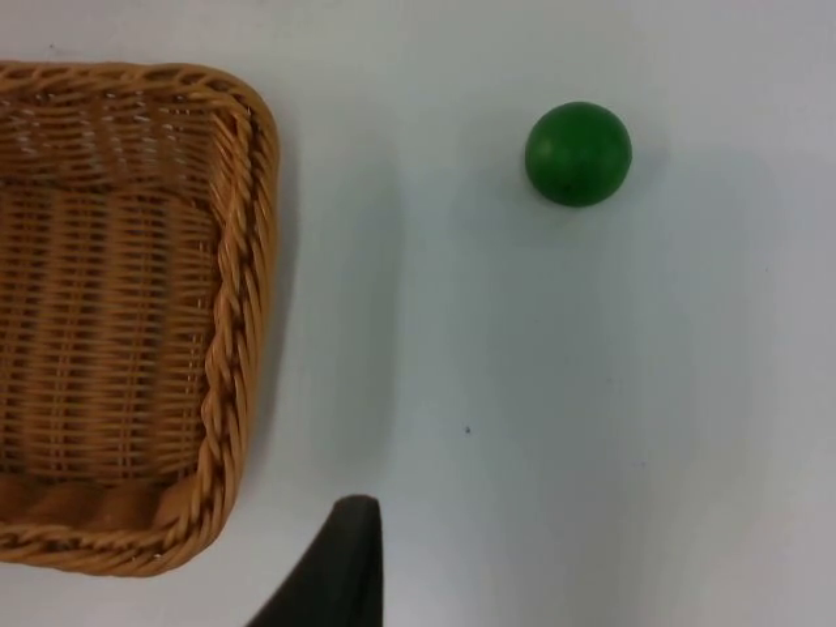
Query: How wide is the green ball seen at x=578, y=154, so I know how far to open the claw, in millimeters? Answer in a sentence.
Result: The width across the green ball seen at x=578, y=154 works out to 44 mm.
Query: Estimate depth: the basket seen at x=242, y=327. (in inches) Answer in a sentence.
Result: Measured from the camera, the basket seen at x=242, y=327 is 11.5 in away.
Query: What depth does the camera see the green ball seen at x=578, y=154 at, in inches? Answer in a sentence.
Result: In this image, the depth of the green ball seen at x=578, y=154 is roughly 13.0 in.
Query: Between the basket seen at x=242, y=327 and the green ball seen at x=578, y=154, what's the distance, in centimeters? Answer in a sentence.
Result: The Euclidean distance from the basket seen at x=242, y=327 to the green ball seen at x=578, y=154 measures 15.4 cm.
